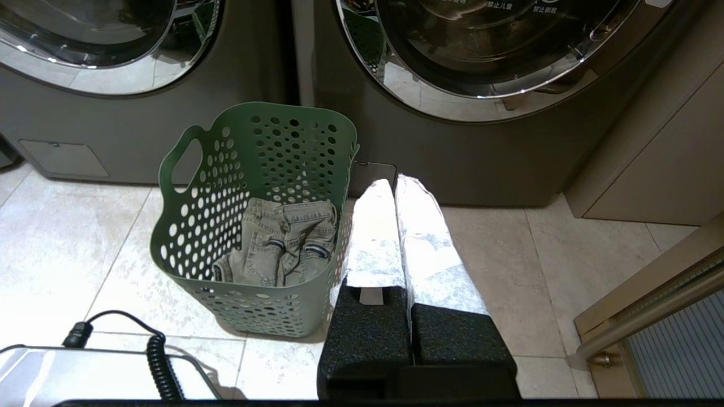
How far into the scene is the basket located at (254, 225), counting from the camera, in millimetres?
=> 806mm
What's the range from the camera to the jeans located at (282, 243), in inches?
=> 30.9in
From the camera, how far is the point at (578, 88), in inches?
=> 25.7in
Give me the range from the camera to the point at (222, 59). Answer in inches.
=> 26.7in
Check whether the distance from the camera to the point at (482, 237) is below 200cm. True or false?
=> true
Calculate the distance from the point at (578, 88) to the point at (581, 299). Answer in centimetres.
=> 47.4cm
